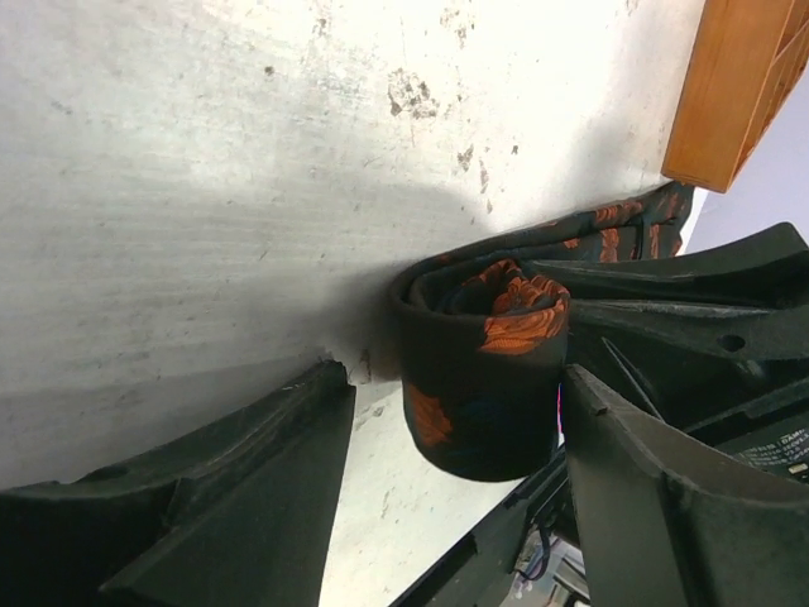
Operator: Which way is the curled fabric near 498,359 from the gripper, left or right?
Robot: right
